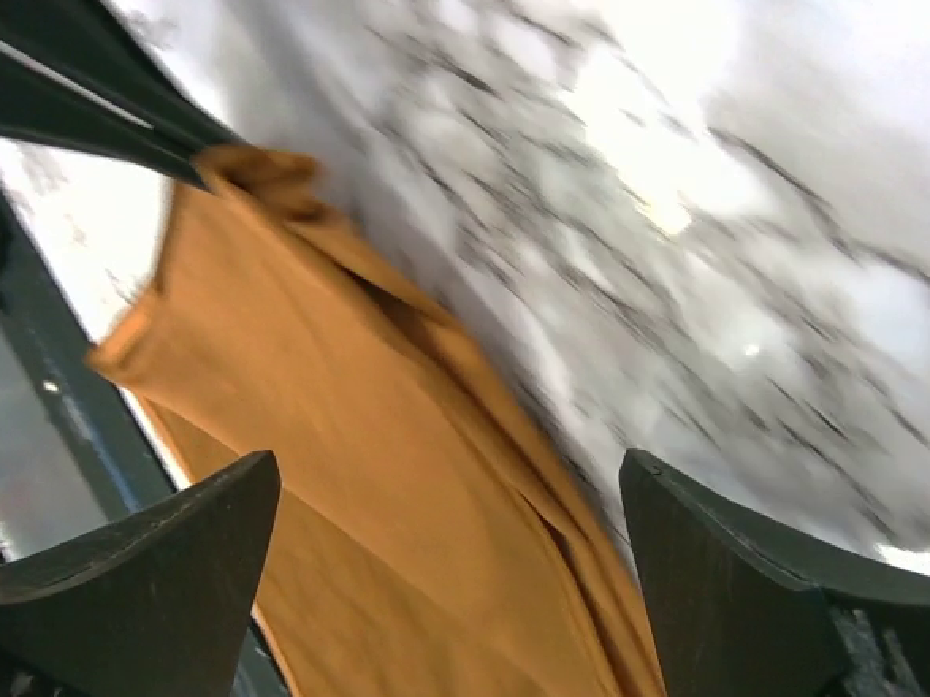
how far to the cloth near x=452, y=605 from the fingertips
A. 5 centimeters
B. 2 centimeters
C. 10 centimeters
C.
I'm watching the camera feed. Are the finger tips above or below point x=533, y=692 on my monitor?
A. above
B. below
A.
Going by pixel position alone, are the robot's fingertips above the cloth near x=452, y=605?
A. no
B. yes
B.
